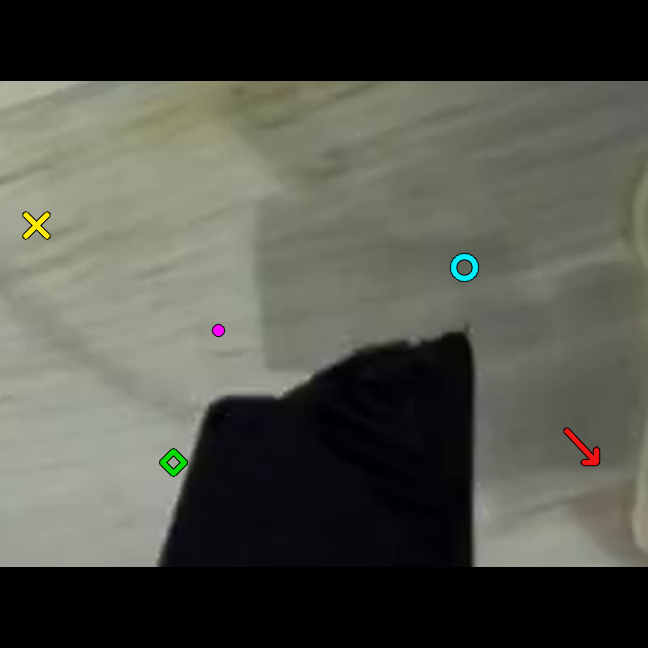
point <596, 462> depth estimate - 24.2 centimetres
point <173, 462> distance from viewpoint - 25.7 centimetres
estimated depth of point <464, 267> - 22.3 centimetres
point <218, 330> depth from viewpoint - 23.9 centimetres
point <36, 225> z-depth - 23.3 centimetres
